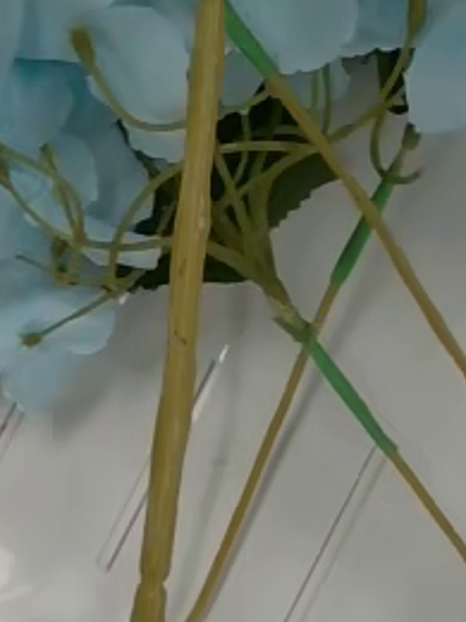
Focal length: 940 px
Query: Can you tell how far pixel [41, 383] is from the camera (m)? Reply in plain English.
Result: The camera is separated from pixel [41, 383] by 0.251 m.
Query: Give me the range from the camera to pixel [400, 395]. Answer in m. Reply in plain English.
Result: The camera sees pixel [400, 395] at a depth of 0.289 m.
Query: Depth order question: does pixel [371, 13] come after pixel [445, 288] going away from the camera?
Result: No
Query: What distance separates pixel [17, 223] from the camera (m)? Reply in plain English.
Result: The depth of pixel [17, 223] is 0.215 m.
